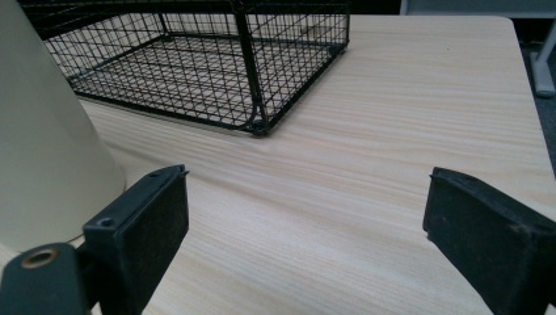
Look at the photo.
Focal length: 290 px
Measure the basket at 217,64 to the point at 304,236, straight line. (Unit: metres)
Around 0.280 m, point to point.
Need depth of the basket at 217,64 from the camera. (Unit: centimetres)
36.5 cm from the camera.
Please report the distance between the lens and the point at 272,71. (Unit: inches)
Its depth is about 12.8 in.
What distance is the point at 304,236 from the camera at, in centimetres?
It's about 15.6 cm away.
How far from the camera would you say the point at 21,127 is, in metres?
The depth is 0.136 m.
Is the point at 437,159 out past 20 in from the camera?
Nope.
